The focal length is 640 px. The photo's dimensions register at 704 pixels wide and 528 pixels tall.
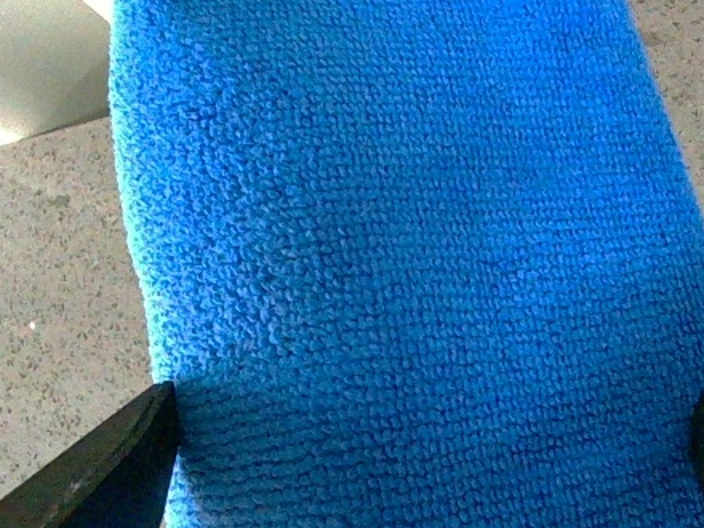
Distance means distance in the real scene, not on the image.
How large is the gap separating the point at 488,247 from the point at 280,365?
0.038 meters

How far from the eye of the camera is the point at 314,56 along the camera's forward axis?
110mm

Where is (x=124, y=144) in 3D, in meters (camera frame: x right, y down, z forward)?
(-0.039, -0.021, 0.112)

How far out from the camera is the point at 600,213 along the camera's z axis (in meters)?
0.109

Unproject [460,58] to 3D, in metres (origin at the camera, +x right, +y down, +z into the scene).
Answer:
(0.019, -0.037, 0.115)

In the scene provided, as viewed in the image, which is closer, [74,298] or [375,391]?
[375,391]

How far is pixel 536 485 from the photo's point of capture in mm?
93

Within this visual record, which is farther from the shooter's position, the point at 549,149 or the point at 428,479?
the point at 549,149

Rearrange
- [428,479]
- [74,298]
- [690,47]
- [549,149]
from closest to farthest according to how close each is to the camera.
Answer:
[428,479]
[549,149]
[690,47]
[74,298]

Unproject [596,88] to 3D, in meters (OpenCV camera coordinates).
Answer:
(0.045, -0.033, 0.118)

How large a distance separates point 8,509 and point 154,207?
0.168 feet

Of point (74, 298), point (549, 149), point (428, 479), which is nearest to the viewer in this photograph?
point (428, 479)

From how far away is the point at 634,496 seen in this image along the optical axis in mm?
95

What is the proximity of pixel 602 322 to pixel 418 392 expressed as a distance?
34 mm

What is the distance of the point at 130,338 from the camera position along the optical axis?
29.9 cm

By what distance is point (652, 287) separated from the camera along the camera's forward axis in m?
0.106

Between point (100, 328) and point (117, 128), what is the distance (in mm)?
214

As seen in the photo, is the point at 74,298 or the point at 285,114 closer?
the point at 285,114

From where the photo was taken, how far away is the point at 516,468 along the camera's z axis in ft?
0.307

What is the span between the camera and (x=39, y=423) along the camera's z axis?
0.304m

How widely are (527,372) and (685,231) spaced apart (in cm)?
4.1

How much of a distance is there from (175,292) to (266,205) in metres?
0.020

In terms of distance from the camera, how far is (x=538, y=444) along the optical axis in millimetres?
95
